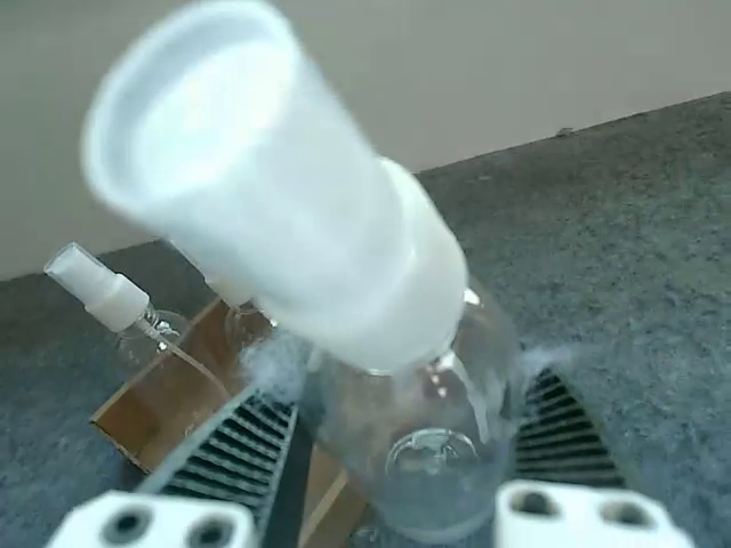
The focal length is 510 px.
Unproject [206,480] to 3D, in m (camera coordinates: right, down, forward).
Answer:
(-0.027, 0.036, 0.089)

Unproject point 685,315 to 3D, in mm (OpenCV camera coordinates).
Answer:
(189, 25, 305)

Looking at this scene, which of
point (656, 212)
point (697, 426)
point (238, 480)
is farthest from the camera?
point (656, 212)

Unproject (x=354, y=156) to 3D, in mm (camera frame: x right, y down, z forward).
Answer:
(-1, -15, 66)

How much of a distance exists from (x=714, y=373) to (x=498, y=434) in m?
0.236

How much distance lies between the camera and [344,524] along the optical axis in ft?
0.800

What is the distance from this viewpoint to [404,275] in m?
0.074

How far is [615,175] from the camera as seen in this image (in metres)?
0.417

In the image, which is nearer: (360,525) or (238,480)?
(238,480)

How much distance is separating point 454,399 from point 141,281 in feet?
1.399

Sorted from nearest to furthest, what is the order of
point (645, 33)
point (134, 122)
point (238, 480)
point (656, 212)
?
point (134, 122) < point (238, 480) < point (656, 212) < point (645, 33)

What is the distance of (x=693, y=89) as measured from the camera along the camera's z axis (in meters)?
0.460

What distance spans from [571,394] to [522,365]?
10 mm

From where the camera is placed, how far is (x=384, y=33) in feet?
1.319

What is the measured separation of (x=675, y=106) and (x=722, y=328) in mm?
263

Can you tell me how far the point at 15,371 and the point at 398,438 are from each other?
0.430m

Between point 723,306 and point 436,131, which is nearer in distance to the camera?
point 723,306

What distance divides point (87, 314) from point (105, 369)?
0.268ft

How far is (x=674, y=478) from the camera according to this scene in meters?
0.240

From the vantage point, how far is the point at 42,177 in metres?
0.448

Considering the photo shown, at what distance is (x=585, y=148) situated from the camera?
45.4cm

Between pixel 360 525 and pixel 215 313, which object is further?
pixel 215 313

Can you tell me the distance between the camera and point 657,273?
333mm
